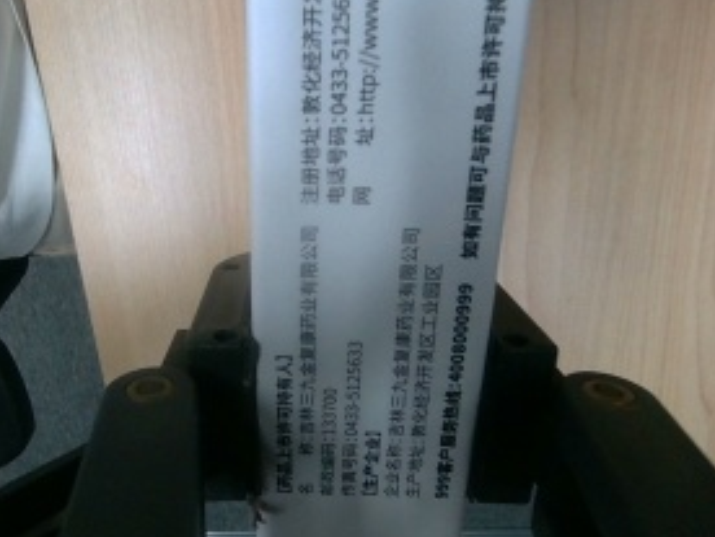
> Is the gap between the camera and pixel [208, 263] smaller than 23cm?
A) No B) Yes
A
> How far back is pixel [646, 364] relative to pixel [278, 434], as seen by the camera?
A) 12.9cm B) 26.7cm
B
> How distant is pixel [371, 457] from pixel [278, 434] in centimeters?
1.3cm.
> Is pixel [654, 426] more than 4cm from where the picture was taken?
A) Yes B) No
A
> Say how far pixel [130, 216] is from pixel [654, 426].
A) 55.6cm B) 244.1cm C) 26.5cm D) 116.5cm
C
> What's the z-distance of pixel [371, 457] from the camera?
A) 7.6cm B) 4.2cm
A
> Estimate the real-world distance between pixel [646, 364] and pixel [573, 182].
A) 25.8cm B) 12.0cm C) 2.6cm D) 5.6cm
B
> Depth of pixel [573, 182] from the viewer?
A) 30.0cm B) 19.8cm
A
